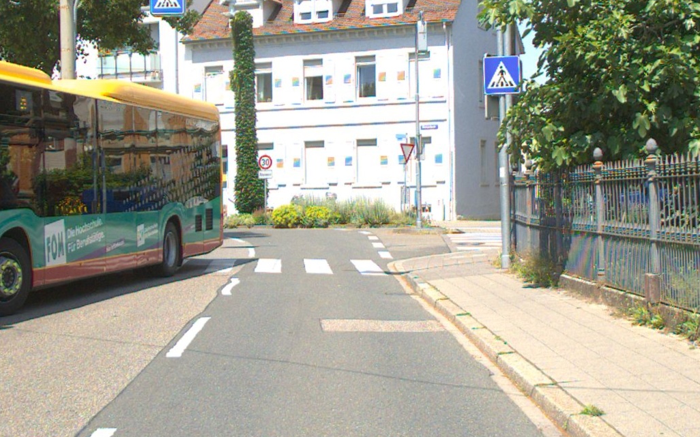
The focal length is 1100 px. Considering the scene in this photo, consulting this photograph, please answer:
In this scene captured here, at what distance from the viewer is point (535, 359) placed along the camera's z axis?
9.37 meters

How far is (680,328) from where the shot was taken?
10.1 meters

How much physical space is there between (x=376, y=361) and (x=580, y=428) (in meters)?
3.11

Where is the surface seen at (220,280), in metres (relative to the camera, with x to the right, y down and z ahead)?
(-2.14, 0.98, 18.27)

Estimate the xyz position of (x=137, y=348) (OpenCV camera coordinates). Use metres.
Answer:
(-2.00, 1.17, 10.39)

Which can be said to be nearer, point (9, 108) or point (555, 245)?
point (9, 108)

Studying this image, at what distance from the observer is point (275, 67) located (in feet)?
168

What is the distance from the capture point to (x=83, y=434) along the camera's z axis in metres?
6.89

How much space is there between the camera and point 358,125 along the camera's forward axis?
4984 cm

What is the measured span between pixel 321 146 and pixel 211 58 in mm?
6955

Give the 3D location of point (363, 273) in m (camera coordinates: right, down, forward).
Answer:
(0.25, 0.96, 20.48)

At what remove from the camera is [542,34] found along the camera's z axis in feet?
48.1

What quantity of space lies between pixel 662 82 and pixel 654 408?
22.9 ft

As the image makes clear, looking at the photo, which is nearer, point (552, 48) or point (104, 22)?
point (552, 48)

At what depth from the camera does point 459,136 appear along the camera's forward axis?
49.1 m

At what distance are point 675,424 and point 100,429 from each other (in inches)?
138

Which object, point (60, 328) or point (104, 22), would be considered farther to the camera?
point (104, 22)

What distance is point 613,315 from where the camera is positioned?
453 inches

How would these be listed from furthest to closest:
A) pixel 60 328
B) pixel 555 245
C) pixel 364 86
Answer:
1. pixel 364 86
2. pixel 555 245
3. pixel 60 328

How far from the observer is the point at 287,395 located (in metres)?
8.17

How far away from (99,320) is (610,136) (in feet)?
23.0

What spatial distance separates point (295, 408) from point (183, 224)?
41.0 ft

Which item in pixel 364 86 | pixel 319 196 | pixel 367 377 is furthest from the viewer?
pixel 364 86
